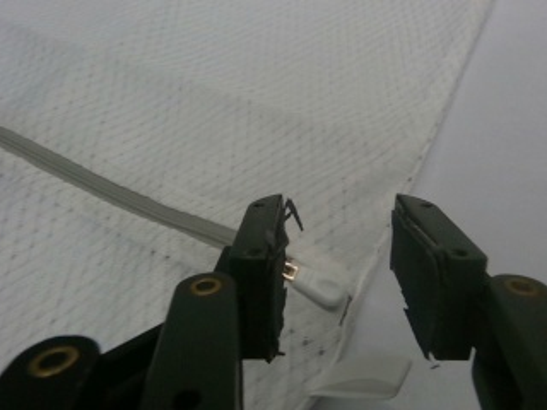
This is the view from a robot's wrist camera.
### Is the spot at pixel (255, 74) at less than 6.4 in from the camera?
no

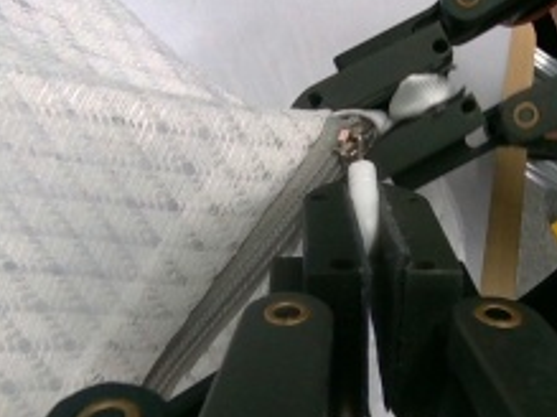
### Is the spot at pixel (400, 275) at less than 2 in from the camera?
no

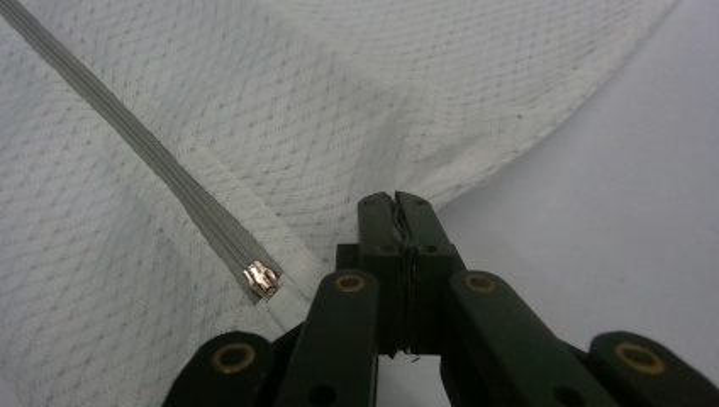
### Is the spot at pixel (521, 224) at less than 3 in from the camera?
no

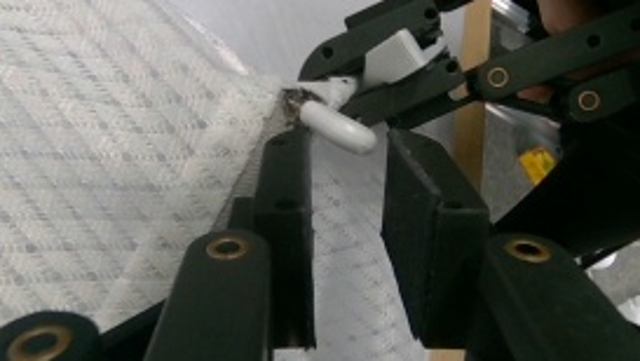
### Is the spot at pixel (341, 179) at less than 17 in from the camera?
yes

